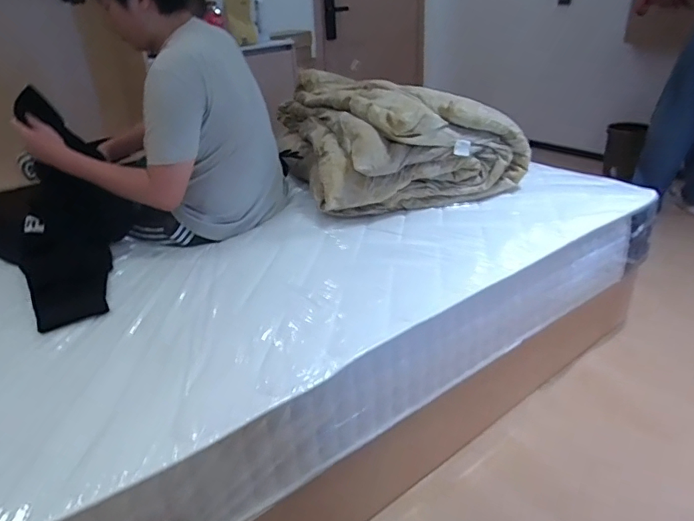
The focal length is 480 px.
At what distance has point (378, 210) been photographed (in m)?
1.413

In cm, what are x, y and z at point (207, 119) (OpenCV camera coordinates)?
(-35.8, -36.3, 120.3)

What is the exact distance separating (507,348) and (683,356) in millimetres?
768

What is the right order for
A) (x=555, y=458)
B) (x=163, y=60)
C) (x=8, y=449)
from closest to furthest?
(x=8, y=449) → (x=163, y=60) → (x=555, y=458)

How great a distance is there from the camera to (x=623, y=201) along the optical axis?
4.640 feet

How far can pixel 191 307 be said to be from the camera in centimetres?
103.2

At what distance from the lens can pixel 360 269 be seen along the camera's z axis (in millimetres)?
1155

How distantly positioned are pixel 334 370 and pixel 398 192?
2.169ft

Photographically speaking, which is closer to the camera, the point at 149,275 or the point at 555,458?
the point at 149,275

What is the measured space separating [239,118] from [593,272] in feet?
3.618

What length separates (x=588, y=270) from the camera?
54.69 inches

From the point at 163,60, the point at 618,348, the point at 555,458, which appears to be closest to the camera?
the point at 163,60

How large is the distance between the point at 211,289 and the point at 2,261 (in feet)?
2.103

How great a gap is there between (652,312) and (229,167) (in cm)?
153.4

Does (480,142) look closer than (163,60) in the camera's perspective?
No

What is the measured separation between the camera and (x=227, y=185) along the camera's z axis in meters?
1.335

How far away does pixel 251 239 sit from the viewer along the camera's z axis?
4.392ft

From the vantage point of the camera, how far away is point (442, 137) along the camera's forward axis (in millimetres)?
1327

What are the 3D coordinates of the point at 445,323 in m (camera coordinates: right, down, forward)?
(0.212, 0.136, 1.063)

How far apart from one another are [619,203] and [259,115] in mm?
1075

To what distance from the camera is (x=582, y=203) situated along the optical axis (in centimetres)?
144.9

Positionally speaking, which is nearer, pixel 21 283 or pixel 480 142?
pixel 21 283

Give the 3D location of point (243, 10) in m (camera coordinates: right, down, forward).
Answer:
(-0.552, -1.323, 2.469)
